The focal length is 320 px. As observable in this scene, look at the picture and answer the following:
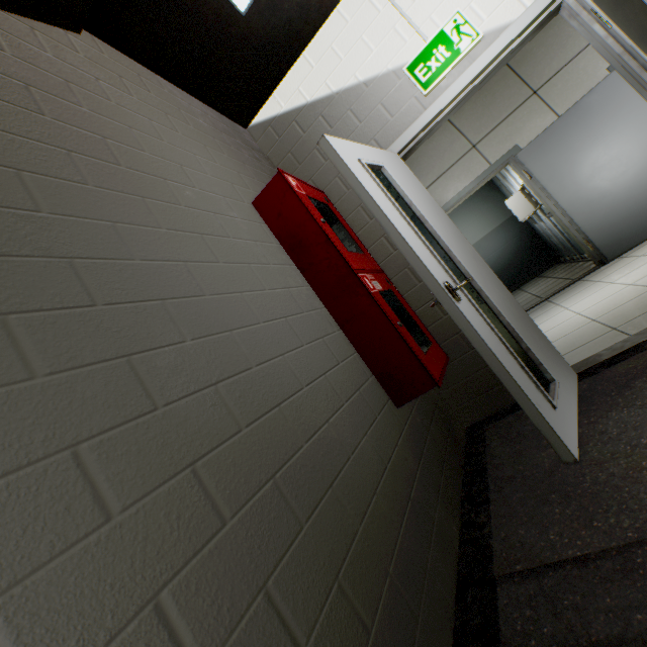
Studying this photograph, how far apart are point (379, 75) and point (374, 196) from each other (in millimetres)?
1505

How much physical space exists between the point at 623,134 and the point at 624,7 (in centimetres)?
340

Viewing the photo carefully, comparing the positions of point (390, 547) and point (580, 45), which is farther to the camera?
point (580, 45)

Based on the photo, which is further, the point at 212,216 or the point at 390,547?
the point at 212,216

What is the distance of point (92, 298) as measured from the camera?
0.89 m

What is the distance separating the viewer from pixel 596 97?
423 cm

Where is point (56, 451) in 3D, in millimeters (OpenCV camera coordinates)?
(-527, 252, 637)

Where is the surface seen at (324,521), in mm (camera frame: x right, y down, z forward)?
(2, 623, 1020)

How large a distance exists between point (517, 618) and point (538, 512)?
0.47 meters

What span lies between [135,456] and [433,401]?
7.00 ft

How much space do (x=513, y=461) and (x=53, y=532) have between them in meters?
2.04

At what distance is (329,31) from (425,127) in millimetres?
1179

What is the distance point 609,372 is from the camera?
2.03 m

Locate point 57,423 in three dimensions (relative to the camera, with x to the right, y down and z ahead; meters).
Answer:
(-0.55, 0.20, 0.67)

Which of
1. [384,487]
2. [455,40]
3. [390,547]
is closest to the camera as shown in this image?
[390,547]

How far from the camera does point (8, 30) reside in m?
1.32

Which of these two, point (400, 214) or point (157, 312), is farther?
point (400, 214)

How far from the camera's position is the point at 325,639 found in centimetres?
81

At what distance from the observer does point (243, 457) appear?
0.94 meters

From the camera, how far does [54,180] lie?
1032 mm

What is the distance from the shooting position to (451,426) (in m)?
2.42

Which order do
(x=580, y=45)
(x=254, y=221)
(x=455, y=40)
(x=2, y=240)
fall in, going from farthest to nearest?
(x=580, y=45), (x=455, y=40), (x=254, y=221), (x=2, y=240)

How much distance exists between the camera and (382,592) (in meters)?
1.02
